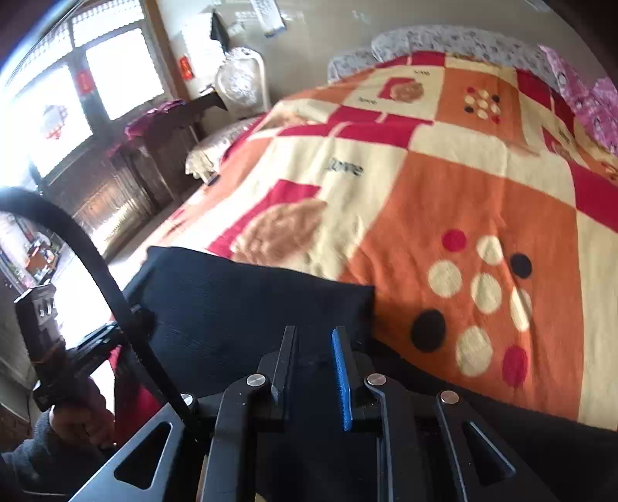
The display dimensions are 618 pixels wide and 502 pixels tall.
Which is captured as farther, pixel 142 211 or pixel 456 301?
pixel 142 211

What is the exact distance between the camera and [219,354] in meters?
0.15

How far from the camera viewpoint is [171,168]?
4.621 feet

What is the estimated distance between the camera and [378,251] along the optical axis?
0.671 ft

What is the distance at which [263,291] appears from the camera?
0.17 m

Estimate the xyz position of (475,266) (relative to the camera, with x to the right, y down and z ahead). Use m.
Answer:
(0.138, -0.006, 0.166)

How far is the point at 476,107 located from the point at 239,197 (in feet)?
2.13

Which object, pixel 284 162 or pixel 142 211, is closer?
pixel 284 162

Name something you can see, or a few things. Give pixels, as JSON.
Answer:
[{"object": "black cable", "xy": [97, 263]}]

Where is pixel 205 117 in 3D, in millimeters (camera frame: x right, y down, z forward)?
(-1025, -1523, 1788)

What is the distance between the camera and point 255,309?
6.39 inches

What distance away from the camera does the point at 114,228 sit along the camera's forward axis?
5.641 feet

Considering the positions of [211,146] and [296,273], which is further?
[211,146]

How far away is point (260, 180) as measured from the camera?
0.35 metres

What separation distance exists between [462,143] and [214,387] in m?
0.37

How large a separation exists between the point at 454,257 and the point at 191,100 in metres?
1.83

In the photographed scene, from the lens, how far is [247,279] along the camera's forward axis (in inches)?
7.07

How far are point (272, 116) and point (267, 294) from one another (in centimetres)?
67.0
